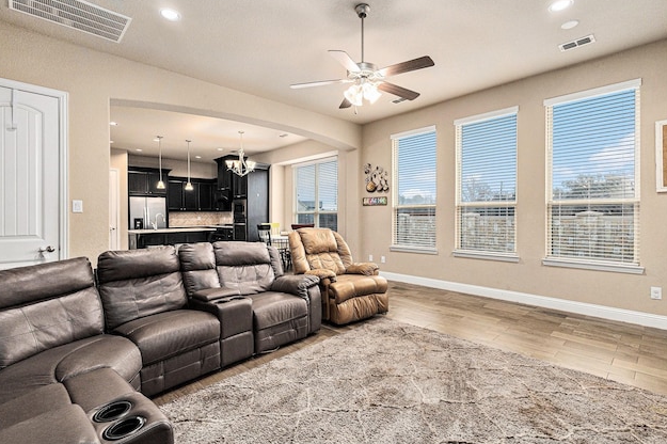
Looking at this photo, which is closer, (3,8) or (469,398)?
(469,398)

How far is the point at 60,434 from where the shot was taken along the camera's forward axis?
108 centimetres

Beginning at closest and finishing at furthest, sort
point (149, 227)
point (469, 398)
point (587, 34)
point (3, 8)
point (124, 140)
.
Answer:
point (469, 398) → point (3, 8) → point (587, 34) → point (124, 140) → point (149, 227)

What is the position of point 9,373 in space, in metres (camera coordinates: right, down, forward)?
(-1.74, 0.81, 1.74)

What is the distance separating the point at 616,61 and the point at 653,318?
2.92 m

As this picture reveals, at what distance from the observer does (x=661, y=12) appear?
9.84 ft

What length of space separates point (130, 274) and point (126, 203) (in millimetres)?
6567

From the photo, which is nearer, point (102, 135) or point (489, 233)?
point (102, 135)

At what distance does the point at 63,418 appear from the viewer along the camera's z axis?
3.83 ft

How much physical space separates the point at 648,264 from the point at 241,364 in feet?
14.4

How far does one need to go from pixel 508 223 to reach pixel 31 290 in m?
5.24

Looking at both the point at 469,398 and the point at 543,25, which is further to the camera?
the point at 543,25

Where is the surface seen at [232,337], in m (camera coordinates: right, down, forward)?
(-0.85, 0.97, 2.72)

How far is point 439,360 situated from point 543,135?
11.0 ft

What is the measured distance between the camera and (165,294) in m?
2.84

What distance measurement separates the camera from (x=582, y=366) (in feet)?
8.85

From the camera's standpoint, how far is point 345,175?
6.85 meters

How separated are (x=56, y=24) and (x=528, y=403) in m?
4.98

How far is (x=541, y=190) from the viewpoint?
436cm

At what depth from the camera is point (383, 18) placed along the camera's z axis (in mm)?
3018

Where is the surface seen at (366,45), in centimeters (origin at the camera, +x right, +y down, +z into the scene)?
(35, -190, 350)

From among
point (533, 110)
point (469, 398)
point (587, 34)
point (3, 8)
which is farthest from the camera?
point (533, 110)

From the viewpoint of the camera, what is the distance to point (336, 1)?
2772 mm
